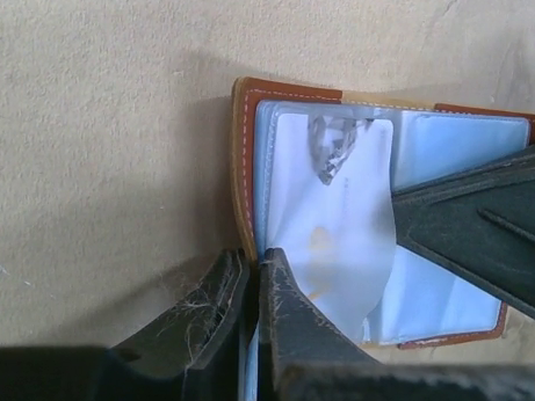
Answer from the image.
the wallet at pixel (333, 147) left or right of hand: right
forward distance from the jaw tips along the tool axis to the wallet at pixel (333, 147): 34 mm
